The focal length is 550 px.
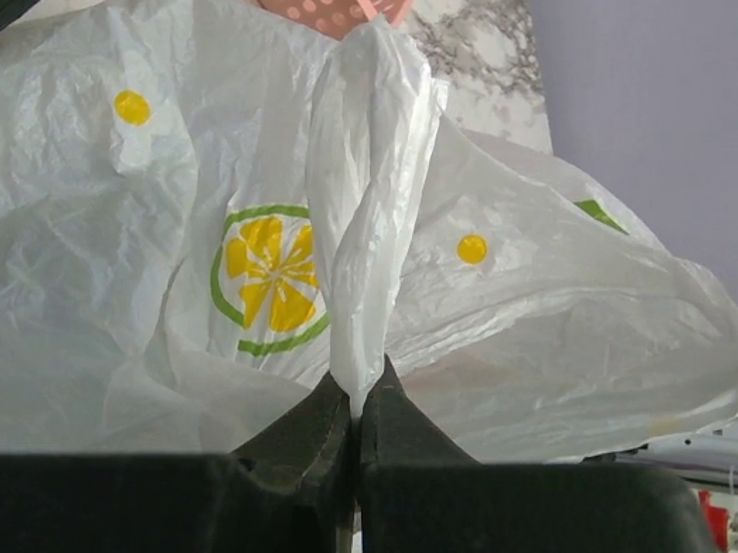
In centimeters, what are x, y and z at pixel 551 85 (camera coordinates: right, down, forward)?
(25.8, -27.1, 78.1)

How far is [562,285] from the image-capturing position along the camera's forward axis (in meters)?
0.22

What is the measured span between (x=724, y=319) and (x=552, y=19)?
26.76 inches

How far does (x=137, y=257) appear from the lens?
0.714 feet

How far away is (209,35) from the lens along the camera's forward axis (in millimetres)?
224

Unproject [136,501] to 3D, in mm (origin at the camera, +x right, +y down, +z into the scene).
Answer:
(-14, 13, 32)

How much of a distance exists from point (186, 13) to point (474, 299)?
160 millimetres

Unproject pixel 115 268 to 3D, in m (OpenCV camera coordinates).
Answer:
(-0.098, -0.003, 0.217)

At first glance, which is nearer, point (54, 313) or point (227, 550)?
point (227, 550)

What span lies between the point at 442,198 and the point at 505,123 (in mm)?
492

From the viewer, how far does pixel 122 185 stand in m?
0.22

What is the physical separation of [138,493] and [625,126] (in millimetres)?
826

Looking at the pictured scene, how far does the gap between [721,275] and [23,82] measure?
2.625 feet

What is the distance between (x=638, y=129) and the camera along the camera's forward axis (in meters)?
0.73

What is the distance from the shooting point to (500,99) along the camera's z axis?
0.66m

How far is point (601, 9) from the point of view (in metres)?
0.72

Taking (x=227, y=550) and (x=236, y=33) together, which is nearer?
(x=227, y=550)

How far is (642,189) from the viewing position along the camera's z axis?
0.75 metres

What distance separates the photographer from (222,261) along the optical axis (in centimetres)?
21.7

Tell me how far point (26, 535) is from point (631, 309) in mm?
213
